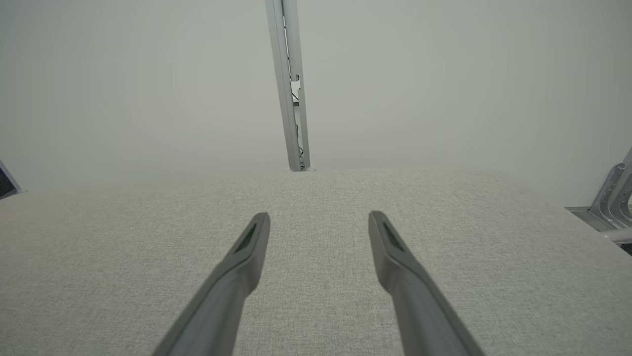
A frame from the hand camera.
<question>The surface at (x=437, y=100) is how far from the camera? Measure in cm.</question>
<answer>I'd say 64.6 centimetres.</answer>
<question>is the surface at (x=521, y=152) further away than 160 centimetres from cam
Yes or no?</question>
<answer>no</answer>
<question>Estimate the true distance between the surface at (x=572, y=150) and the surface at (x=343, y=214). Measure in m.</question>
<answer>Looks like 0.837 metres.</answer>
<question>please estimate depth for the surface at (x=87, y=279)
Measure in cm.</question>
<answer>Its depth is about 24.1 centimetres.</answer>
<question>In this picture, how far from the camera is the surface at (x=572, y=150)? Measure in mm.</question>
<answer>I'd say 692 millimetres.</answer>
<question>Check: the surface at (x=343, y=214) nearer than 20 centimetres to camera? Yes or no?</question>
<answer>no</answer>
